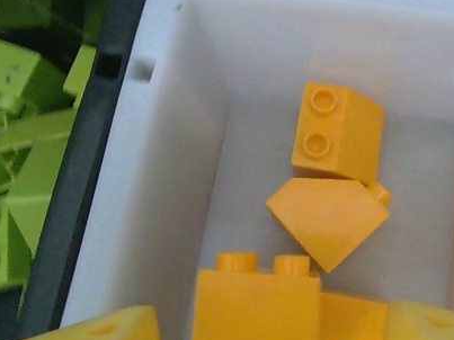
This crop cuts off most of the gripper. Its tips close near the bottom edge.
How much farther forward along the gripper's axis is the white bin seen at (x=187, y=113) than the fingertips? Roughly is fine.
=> 6 centimeters
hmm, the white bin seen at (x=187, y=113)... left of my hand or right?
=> left
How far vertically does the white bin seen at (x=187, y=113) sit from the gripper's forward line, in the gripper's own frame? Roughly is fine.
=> up by 3 centimeters
